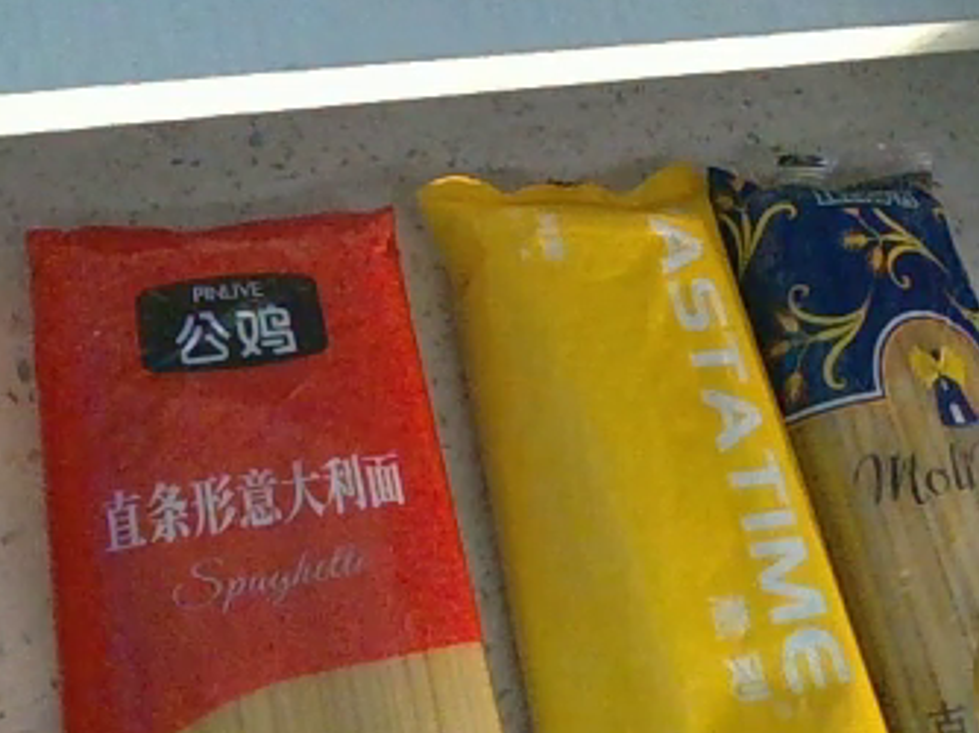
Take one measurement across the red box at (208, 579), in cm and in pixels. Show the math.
Real span ≈ 8.3 cm
Edges: (55, 591), (464, 560)
Span in pixels = √((464 − 55)² + (591 − 560)²) = 410 px
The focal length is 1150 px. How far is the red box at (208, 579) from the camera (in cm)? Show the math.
Distance from the camera = focal length × real span / span in pixels = 1150 × 8.3 / 410 = 23.3 cm
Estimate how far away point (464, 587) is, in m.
0.240
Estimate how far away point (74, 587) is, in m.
0.225
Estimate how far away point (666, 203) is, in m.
0.303
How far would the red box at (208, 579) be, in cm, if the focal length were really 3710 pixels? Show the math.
Distance from the camera = focal length × real span / span in pixels = 3710 × 8.3 / 410 = 75.1 cm
